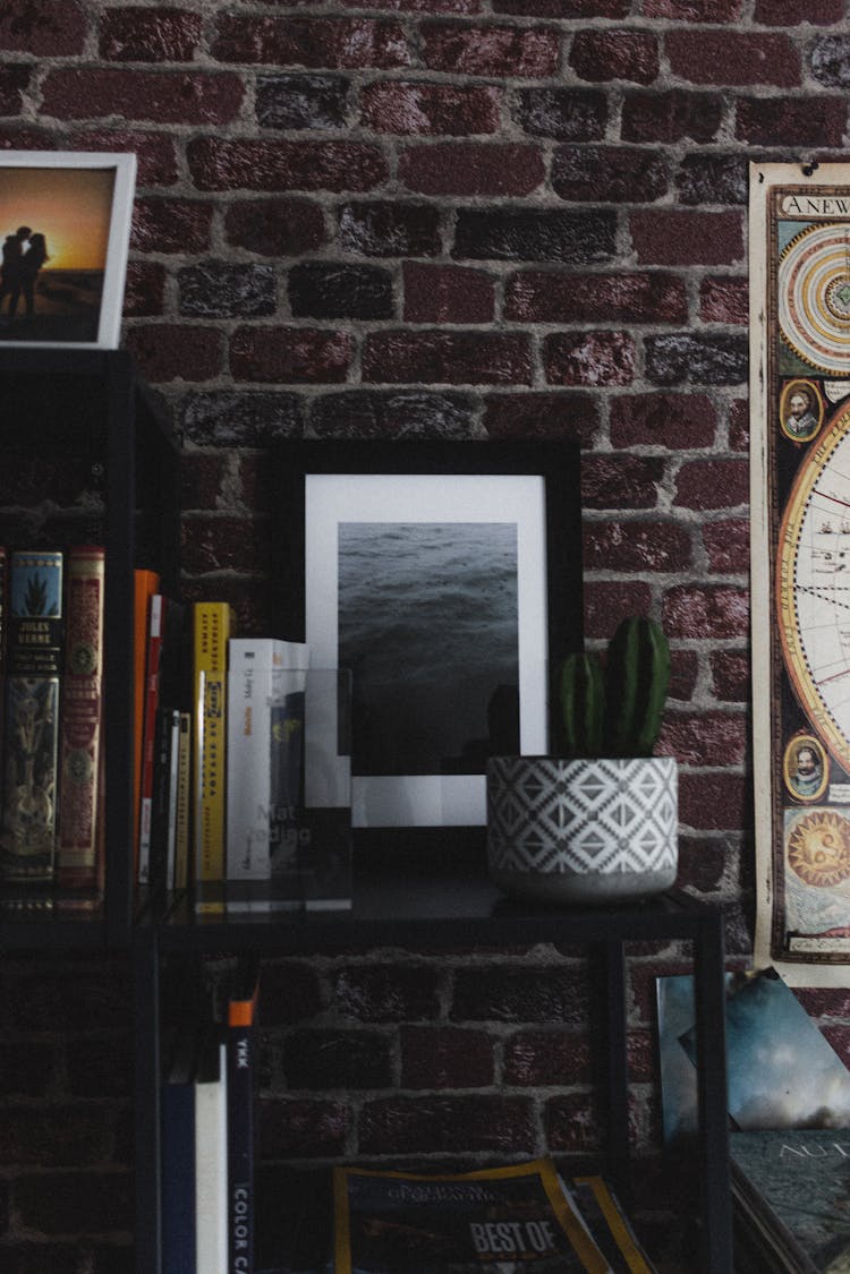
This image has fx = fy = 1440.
What does the geometric patterned planter at [581, 826] measure across? Roughly is fine.
It's about 140 mm across.
For this image, determine the depth of the book at [82, 726]. Roughly is fine.
1082 mm.
Looking at this picture, how long is the red brick at [142, 95]? Roughly is fine.
Estimated 177 mm.
How much does the book at [82, 726] measure along its longest side? Roughly is fine.
I'd put the book at [82, 726] at 262 mm.
Would you mind estimating how wide the framed sea photograph at [433, 605] is? Roughly is fine.
Something like 271 mm.
Which has more distance from the camera: the geometric patterned planter at [581, 826] or the red brick at [142, 95]?
It's the red brick.
